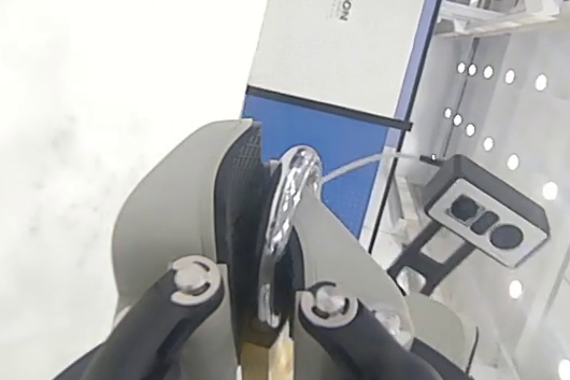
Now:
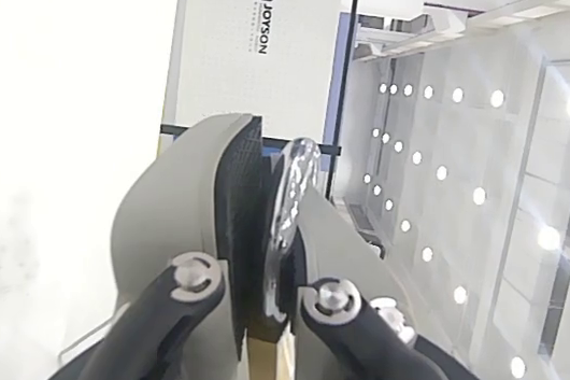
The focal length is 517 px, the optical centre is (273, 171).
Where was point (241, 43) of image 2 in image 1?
[324, 8]
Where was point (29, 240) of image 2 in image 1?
[132, 172]
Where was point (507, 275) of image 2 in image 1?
[569, 275]
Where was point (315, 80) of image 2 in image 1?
[395, 52]
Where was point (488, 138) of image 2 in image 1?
[569, 131]
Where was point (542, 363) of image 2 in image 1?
out of view
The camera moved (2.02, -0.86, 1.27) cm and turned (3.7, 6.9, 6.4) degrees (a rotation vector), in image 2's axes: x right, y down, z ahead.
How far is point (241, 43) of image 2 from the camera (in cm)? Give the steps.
Match in image 1: (324, 8)
Lens distortion: small
With the camera's turn undone = (324, 8) rotated by (-3.7, -6.9, -6.4) degrees = (245, 43)
Parallax in x = 245 − 241 = 4 px, too small to triangulate
Estimated depth ≈ 289.5 cm
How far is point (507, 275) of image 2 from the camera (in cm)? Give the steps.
Match in image 1: (569, 275)
Lens distortion: small
With the camera's turn undone = (569, 275) rotated by (-3.7, -6.9, -6.4) degrees = (505, 274)
Parallax in x = 505 − 507 = -2 px, too small to triangulate
Estimated depth ≈ 712.0 cm
